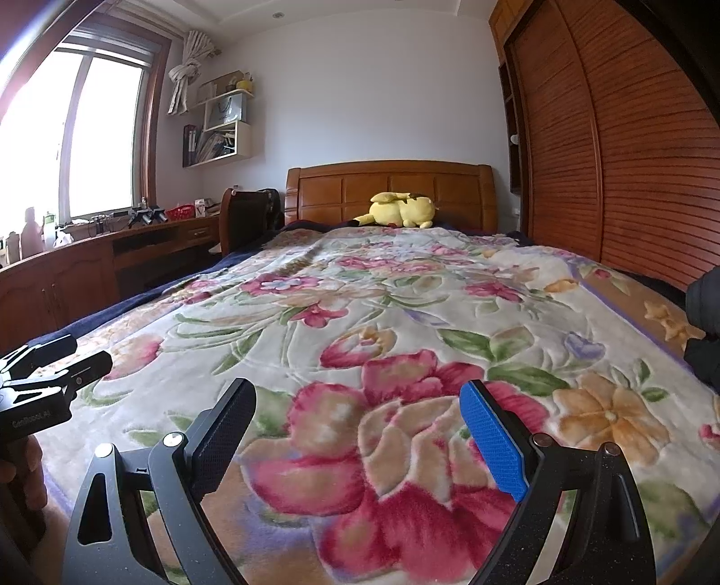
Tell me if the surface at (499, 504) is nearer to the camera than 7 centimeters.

no

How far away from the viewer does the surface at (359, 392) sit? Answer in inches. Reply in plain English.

The surface at (359, 392) lies at roughly 11 inches from the camera.

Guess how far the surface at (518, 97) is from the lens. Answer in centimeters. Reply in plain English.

The distance from the camera to the surface at (518, 97) is 108 centimeters.

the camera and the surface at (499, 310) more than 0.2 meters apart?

yes

